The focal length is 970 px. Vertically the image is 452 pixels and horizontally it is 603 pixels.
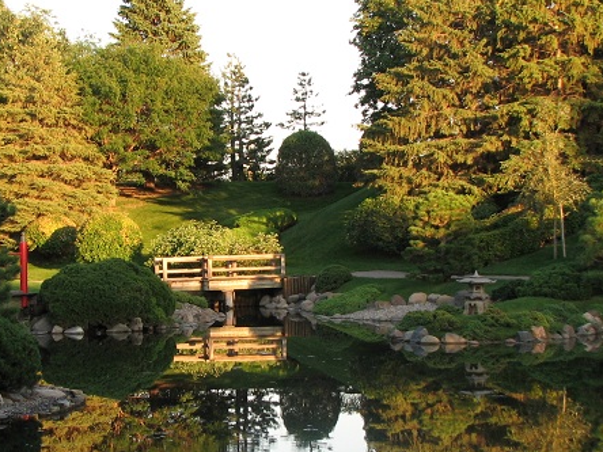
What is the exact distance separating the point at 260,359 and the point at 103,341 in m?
6.50

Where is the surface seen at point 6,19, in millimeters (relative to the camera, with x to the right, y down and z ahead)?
(-17223, -12031, 56227)

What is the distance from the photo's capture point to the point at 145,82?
48.7m

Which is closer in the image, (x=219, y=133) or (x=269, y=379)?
(x=269, y=379)

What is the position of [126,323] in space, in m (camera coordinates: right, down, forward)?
(-4.99, 2.79, 27.35)

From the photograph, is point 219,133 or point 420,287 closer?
point 420,287

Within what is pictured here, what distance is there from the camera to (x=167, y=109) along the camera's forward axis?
4922 centimetres

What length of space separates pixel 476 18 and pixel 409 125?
16.7 feet

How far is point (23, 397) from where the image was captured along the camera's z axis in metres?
14.2

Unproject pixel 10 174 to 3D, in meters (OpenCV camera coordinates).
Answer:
(-12.48, -2.22, 41.01)

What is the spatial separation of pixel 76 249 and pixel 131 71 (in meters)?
12.1

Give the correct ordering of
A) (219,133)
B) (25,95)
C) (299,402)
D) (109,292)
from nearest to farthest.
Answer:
(299,402), (109,292), (25,95), (219,133)

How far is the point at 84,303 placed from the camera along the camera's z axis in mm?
26526

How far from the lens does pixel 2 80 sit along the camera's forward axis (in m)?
46.5

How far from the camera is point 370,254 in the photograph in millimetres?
39201

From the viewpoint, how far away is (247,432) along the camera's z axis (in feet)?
40.8

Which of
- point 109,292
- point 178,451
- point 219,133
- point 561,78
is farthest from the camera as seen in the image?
point 219,133

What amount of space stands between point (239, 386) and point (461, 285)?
43.3 ft

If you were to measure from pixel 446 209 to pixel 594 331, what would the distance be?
23.4 ft

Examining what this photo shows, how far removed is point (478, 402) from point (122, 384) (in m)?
6.24

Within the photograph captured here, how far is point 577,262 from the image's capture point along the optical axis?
24.8 metres

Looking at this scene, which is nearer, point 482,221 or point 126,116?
point 482,221

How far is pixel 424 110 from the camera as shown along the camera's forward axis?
37.6 m
